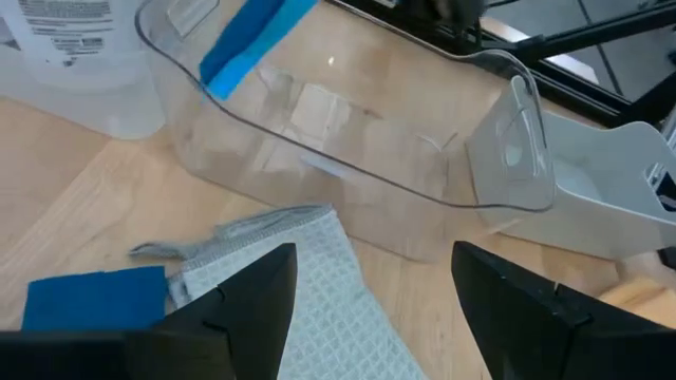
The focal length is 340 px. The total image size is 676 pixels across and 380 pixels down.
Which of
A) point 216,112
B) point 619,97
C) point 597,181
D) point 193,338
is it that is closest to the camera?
point 193,338

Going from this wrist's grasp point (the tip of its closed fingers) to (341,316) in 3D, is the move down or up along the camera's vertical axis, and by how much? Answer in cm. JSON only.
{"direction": "down", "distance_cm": 5.7}

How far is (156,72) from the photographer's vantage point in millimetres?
179

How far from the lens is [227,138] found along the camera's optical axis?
204mm

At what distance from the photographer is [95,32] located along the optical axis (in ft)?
0.727

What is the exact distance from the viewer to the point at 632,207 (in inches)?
14.28

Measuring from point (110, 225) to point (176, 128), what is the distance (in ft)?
0.244

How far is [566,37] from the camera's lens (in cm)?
44.0

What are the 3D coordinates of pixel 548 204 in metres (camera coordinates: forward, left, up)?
(0.200, -0.122, -0.006)

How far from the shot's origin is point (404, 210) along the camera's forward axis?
220mm

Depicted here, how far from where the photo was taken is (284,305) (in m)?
0.091

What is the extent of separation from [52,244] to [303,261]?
0.485ft

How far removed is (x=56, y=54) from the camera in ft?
0.735

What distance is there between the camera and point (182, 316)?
0.062m

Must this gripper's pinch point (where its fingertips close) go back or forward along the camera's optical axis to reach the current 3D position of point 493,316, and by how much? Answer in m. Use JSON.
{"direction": "back", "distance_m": 0.027}

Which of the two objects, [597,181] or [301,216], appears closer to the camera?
[301,216]

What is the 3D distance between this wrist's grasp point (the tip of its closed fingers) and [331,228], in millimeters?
112

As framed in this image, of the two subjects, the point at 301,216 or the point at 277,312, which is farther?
the point at 301,216

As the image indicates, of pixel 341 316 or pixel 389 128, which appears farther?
pixel 389 128

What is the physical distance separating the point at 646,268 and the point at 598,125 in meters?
0.239

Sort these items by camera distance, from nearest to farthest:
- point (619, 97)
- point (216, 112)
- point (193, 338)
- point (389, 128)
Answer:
point (193, 338)
point (216, 112)
point (389, 128)
point (619, 97)

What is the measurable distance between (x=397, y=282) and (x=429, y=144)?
0.533 feet

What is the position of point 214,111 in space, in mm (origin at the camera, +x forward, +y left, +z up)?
(184, 68, 44)

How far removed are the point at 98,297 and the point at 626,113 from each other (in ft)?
2.178

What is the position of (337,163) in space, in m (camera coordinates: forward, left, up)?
(0.193, 0.002, 0.017)

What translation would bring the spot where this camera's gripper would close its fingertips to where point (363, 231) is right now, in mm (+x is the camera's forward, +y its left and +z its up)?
(155, -8, -11)

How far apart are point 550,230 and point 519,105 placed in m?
0.115
